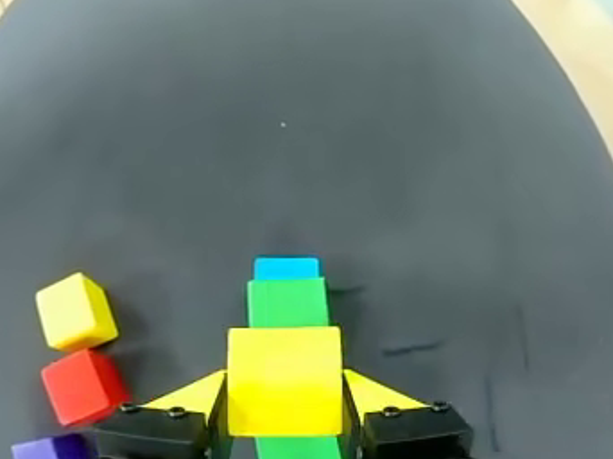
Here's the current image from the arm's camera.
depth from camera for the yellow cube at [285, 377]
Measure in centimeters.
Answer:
9.4 cm
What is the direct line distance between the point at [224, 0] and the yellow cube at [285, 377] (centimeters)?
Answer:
34.9 cm
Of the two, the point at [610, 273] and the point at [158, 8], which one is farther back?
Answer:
The point at [158, 8]
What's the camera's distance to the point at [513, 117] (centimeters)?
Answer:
28.0 cm
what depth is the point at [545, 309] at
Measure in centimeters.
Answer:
20.9 cm
